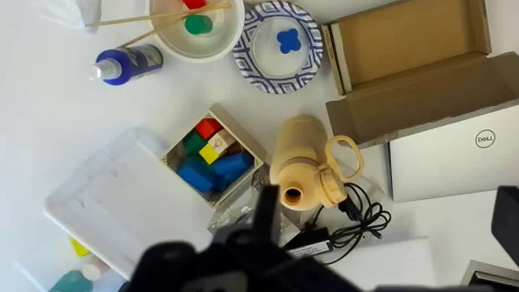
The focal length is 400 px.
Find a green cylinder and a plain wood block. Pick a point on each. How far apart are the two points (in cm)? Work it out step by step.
Green cylinder: at (198, 24), depth ≈ 65.4 cm
Plain wood block: at (221, 141), depth ≈ 69.6 cm
Offset in the image plane ≈ 19.3 cm
Depth offset = 69.6 - 65.4 = 4.2 cm
Distance = √(offset in the image plane² + depth offset²) = √(19.3² + 4.2²) = 19.8 cm
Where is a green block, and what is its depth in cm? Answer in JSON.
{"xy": [194, 143], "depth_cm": 70.3}
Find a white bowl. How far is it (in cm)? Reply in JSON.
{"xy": [227, 26], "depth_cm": 65.2}
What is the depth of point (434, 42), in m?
0.69
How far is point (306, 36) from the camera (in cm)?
68.5
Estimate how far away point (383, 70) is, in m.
0.70
